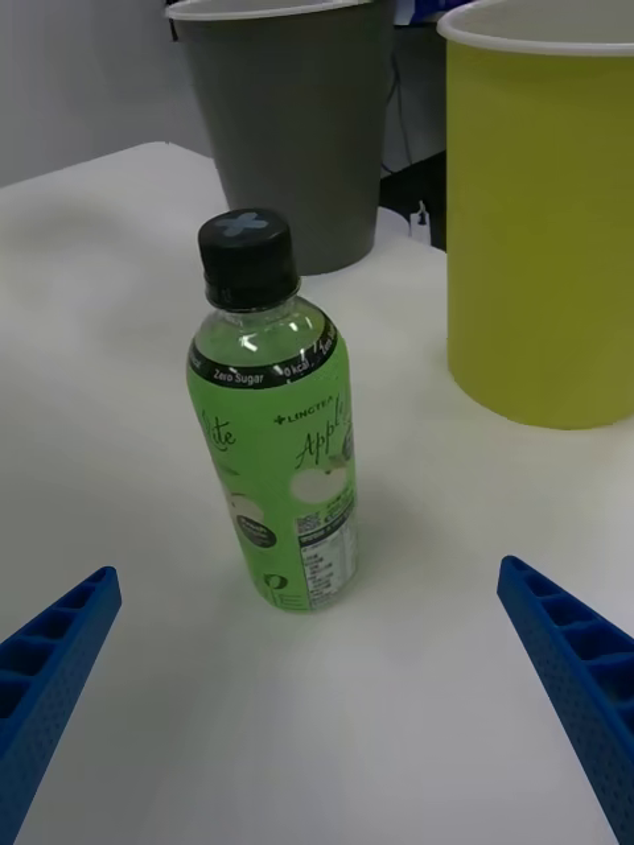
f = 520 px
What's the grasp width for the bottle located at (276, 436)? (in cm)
Something like 5.9 cm.
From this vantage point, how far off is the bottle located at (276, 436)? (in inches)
7.3 in, roughly.
